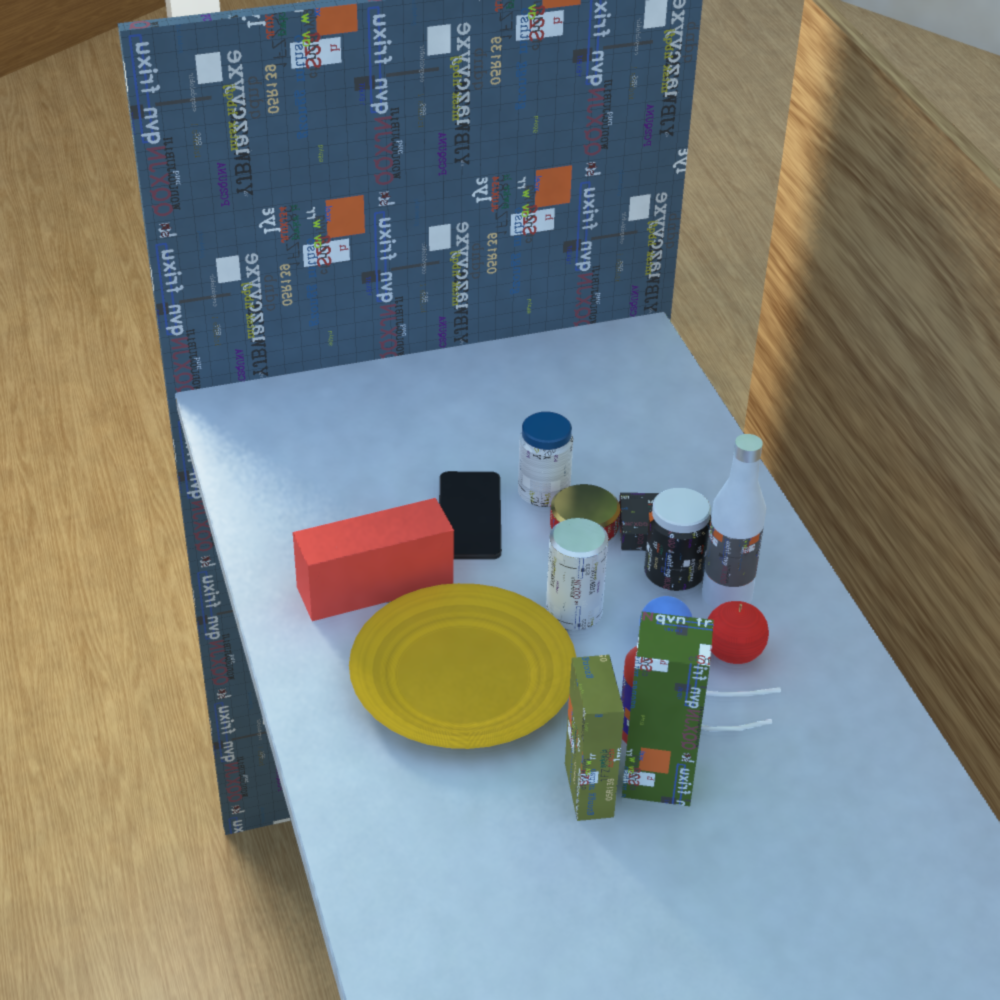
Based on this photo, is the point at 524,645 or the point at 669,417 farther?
the point at 669,417

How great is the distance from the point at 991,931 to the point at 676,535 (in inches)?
22.03

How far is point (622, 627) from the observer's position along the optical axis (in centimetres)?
204.0

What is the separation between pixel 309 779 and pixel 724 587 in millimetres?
532

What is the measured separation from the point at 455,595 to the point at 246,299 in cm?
52.9

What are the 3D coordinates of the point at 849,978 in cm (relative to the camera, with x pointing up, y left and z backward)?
(-45.8, -33.5, -168.6)

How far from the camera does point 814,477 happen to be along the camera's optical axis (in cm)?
252.9

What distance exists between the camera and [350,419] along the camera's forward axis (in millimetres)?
2323

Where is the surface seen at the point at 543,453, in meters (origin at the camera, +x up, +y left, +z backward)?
(0.056, -0.053, -2.136)

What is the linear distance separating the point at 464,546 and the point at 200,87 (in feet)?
2.067

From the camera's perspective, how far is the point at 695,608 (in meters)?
2.066

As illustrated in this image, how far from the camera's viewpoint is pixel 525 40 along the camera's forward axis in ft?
7.151

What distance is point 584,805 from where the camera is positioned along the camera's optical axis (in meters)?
1.808

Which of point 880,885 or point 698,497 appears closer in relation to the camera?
point 880,885

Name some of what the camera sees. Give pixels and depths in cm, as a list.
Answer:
- bottle [736,529]: 197.9 cm
- phone [473,512]: 217.5 cm

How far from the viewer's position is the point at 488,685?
1.961m

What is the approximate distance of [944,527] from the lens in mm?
2180

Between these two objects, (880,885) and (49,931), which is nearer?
(880,885)
